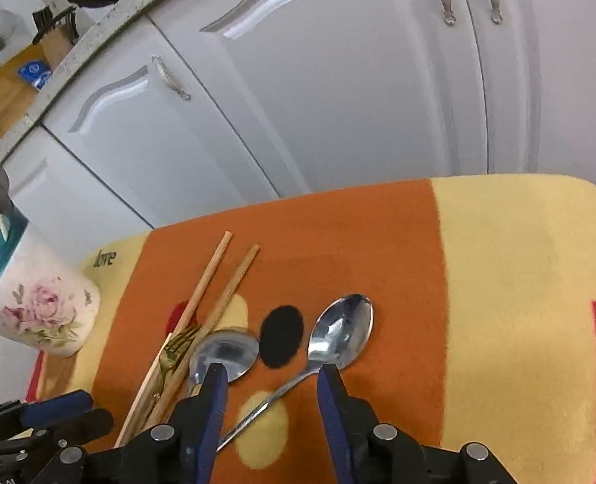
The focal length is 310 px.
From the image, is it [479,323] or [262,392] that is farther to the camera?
[262,392]

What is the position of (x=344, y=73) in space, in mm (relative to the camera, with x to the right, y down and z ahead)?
(75, -263, 429)

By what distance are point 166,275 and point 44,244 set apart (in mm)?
129

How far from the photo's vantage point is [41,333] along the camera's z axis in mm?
202

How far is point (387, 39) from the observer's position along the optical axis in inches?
14.37

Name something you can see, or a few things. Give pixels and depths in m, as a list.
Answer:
- long-handled spoon (315, 349): 0.145 m

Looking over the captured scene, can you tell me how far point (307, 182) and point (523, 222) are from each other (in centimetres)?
52.3

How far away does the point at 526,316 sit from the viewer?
4.58 inches

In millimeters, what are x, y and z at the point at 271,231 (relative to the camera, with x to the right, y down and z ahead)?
(-19, -8, 219)

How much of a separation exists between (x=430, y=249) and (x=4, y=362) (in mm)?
797

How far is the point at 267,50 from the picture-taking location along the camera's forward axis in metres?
0.415

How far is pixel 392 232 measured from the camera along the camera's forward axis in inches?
6.96

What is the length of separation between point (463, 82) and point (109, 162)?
0.773 metres

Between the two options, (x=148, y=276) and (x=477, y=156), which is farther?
(x=477, y=156)

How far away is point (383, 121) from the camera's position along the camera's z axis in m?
0.485

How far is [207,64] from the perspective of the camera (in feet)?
1.458

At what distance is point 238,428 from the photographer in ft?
0.445

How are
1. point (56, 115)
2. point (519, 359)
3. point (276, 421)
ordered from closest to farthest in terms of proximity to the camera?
point (519, 359), point (276, 421), point (56, 115)
